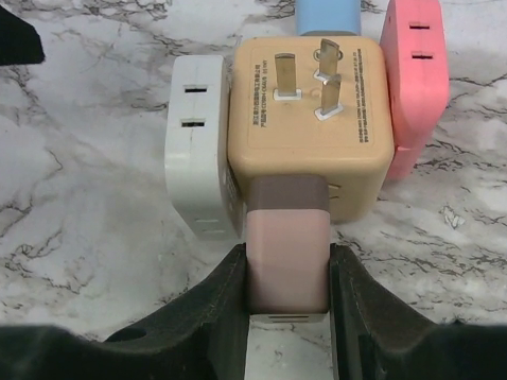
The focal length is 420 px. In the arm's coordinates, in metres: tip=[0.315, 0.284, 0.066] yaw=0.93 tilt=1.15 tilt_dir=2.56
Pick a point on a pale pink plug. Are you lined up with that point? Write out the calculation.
Pale pink plug: pixel (286, 264)
Where the gripper would land if it went straight down: (297, 257)
Offset right in the image ≈ 0.000 m
Offset up in the image ≈ -0.005 m
Image right, in the arm's axes = (cos(yaw), sin(yaw)) = (cos(0.93), sin(0.93)) = (0.598, 0.802)
Image up, in the arm's axes = (-sin(yaw), cos(yaw)) = (-0.802, 0.598)
Move = offset right × image right + offset up × image up = 0.000 × (0.598, 0.802) + (-0.005) × (-0.802, 0.598) = (0.004, -0.003) m
Goal = tip + move = (0.315, 0.284) + (0.004, -0.003) = (0.319, 0.281) m
Length of the move = √(0.004² + (-0.003)²) = 0.005 m
Lined up (within 0.02 m)? 0.005 < 0.02, so yes
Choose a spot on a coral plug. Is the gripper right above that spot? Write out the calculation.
Coral plug: pixel (416, 84)
Where the gripper would land if it went straight down: (297, 257)
Offset right in the image ≈ 0.043 m
Offset up in the image ≈ 0.051 m
Image right, in the arm's axes = (cos(yaw), sin(yaw)) = (cos(0.93), sin(0.93)) = (0.598, 0.802)
Image up, in the arm's axes = (-sin(yaw), cos(yaw)) = (-0.802, 0.598)
Move = offset right × image right + offset up × image up = 0.043 × (0.598, 0.802) + 0.051 × (-0.802, 0.598) = (-0.015, 0.065) m
Goal = tip + move = (0.315, 0.284) + (-0.015, 0.065) = (0.300, 0.349) m
Length of the move = √((-0.015)² + 0.065²) = 0.067 m
Lined up (within 0.02 m)? 0.067 ≥ 0.02, so no
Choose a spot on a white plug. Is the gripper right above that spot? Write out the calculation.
White plug: pixel (196, 140)
Where the gripper would land if it went straight down: (297, 257)
Offset right in the image ≈ -0.025 m
Offset up in the image ≈ 0.032 m
Image right, in the arm's axes = (cos(yaw), sin(yaw)) = (cos(0.93), sin(0.93)) = (0.598, 0.802)
Image up, in the arm's axes = (-sin(yaw), cos(yaw)) = (-0.802, 0.598)
Move = offset right × image right + offset up × image up = -0.025 × (0.598, 0.802) + 0.032 × (-0.802, 0.598) = (-0.041, -0.001) m
Goal = tip + move = (0.315, 0.284) + (-0.041, -0.001) = (0.274, 0.283) m
Length of the move = √((-0.041)² + (-0.001)²) = 0.041 m
Lined up (within 0.02 m)? 0.041 ≥ 0.02, so no
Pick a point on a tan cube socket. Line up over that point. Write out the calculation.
Tan cube socket: pixel (306, 125)
Where the gripper would land if it went straight down: (297, 257)
Offset right in the image ≈ 0.007 m
Offset up in the image ≈ 0.041 m
Image right, in the arm's axes = (cos(yaw), sin(yaw)) = (cos(0.93), sin(0.93)) = (0.598, 0.802)
Image up, in the arm's axes = (-sin(yaw), cos(yaw)) = (-0.802, 0.598)
Move = offset right × image right + offset up × image up = 0.007 × (0.598, 0.802) + 0.041 × (-0.802, 0.598) = (-0.029, 0.030) m
Goal = tip + move = (0.315, 0.284) + (-0.029, 0.030) = (0.286, 0.314) m
Length of the move = √((-0.029)² + 0.030²) = 0.042 m
Lined up already (within 0.02 m)? 0.042 ≥ 0.02, so no
